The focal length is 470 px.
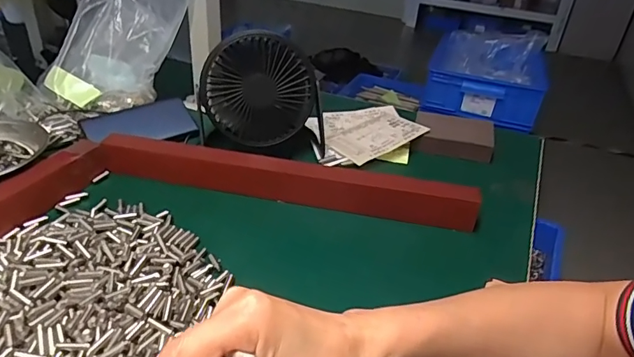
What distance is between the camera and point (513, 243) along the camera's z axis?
453 mm

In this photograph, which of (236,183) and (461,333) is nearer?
(461,333)

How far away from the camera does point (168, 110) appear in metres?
0.615

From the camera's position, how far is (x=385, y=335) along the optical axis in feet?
0.826

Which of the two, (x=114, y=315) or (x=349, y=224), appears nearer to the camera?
(x=114, y=315)

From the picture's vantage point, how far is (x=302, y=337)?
222mm

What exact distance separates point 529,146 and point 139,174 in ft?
1.494

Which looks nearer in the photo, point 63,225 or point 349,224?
point 63,225

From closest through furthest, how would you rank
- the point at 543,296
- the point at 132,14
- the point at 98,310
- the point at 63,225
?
the point at 543,296 → the point at 98,310 → the point at 63,225 → the point at 132,14

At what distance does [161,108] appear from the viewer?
614mm

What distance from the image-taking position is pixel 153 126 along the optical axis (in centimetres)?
60.5

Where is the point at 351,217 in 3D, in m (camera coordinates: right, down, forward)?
(0.035, 0.041, 0.487)

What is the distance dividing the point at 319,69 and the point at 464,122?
6.434 feet

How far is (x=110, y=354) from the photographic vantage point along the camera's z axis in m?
0.312

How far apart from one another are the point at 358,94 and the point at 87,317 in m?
1.538

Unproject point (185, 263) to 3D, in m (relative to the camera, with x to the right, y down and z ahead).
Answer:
(-0.114, 0.073, 0.406)

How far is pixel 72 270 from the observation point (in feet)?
1.245

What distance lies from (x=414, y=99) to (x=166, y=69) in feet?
3.426

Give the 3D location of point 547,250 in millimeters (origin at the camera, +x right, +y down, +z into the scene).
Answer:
(578, 181, 1179)

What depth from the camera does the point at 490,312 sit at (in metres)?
0.292

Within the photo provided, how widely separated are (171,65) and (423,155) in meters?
0.502

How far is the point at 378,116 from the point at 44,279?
436mm

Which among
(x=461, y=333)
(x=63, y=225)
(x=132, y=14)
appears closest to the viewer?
(x=461, y=333)
